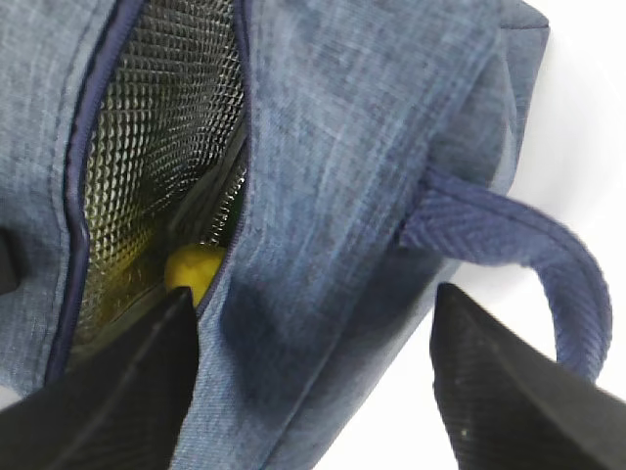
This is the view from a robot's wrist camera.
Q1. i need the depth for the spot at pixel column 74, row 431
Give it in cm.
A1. 6.3cm

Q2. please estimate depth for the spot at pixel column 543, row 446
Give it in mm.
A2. 66mm

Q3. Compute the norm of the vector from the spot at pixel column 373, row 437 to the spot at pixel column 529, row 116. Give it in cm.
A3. 20.1cm

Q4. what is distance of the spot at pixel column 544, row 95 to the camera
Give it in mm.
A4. 228mm

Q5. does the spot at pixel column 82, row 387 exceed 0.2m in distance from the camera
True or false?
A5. False

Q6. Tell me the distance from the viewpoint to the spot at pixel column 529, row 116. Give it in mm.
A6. 231mm

